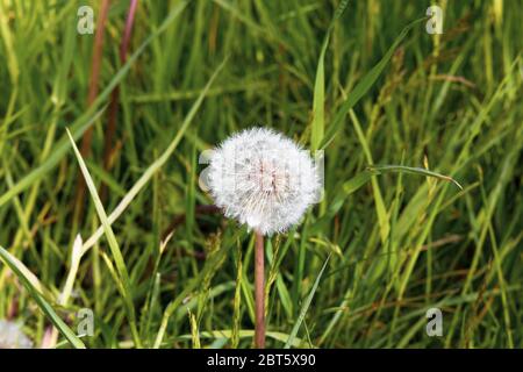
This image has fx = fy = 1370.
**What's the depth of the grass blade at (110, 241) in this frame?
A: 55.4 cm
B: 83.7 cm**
A

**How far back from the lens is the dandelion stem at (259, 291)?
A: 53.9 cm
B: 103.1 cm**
A

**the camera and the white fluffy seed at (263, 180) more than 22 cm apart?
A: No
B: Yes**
B

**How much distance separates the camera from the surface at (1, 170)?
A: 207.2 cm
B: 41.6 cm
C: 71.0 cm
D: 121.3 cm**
C

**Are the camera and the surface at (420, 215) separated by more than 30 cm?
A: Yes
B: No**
A

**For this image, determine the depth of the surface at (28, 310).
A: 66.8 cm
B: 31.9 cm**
A

